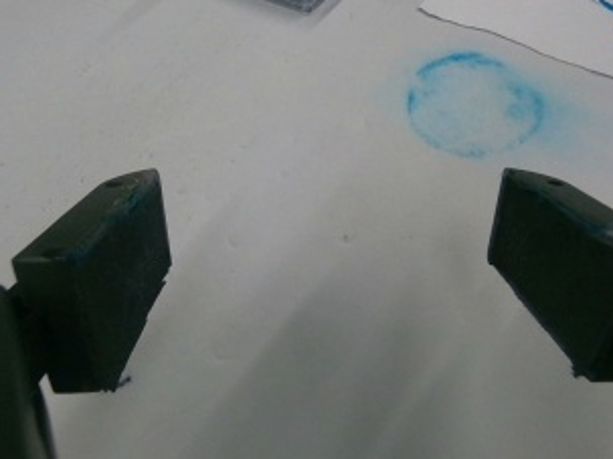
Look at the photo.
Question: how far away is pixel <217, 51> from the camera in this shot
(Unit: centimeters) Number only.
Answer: 19.0

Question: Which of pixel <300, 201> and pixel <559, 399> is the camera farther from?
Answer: pixel <300, 201>

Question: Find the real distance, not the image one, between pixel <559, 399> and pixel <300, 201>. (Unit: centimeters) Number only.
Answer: 9.0

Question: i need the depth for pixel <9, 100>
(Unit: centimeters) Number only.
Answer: 19.7

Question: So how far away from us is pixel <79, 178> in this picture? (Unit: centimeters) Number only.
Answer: 16.6

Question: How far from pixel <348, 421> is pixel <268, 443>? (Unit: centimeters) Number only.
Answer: 2.1

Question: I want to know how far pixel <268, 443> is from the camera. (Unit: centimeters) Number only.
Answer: 11.1

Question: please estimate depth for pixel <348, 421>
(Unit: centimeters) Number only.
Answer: 11.1

